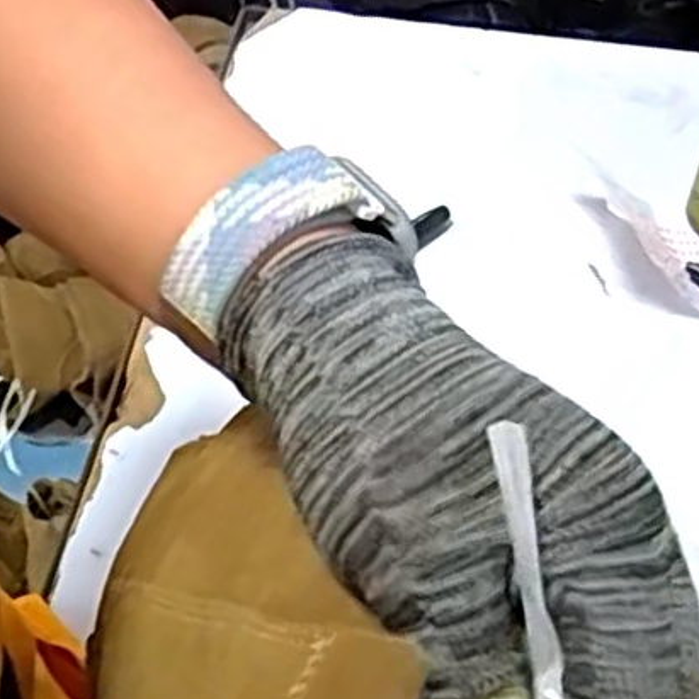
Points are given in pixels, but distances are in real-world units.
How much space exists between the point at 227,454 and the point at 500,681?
13.3 centimetres

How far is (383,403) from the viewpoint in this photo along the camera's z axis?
0.237m

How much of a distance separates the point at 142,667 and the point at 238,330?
9.5cm

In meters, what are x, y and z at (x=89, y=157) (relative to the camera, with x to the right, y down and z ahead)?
(-0.069, -0.051, 0.295)

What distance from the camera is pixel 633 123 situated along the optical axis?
0.840 m

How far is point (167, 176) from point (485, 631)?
141 millimetres

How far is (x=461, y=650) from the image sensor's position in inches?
8.96

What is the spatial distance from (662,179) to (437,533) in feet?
2.101

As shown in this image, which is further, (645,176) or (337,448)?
(645,176)

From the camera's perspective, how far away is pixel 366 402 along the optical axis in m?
0.238

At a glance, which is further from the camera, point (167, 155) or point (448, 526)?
point (167, 155)

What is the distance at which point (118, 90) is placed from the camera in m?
0.297

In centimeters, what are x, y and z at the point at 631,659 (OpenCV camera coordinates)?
(5.8, 6.4, 22.0)

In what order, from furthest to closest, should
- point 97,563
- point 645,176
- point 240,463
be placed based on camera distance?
point 645,176 → point 97,563 → point 240,463

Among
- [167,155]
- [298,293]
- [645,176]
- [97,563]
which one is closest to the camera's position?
[298,293]

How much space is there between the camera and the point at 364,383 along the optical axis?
0.790ft

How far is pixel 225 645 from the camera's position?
0.260 meters

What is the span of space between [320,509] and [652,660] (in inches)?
3.03

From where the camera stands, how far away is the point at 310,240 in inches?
10.35

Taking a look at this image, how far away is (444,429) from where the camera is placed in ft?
0.761

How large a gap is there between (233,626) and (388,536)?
0.056 meters

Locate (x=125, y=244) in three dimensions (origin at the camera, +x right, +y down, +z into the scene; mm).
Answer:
(-59, -28, 291)

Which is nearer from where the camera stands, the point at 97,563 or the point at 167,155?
the point at 167,155
